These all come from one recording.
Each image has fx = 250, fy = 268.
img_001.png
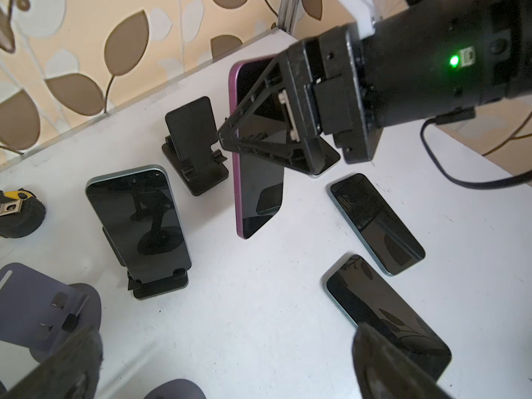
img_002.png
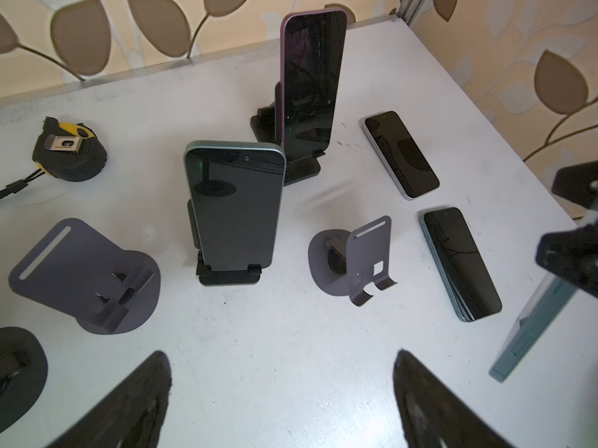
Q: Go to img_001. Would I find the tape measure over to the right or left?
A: Left
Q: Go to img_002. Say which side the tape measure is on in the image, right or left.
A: Left
